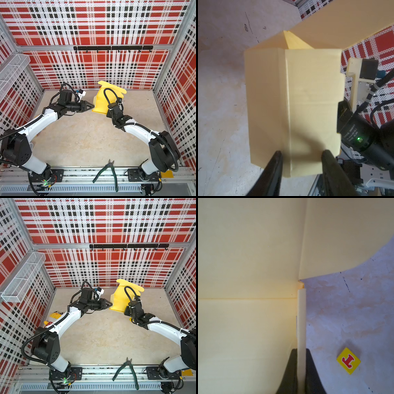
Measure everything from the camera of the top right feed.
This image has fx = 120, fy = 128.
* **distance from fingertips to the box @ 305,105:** 4.2 cm
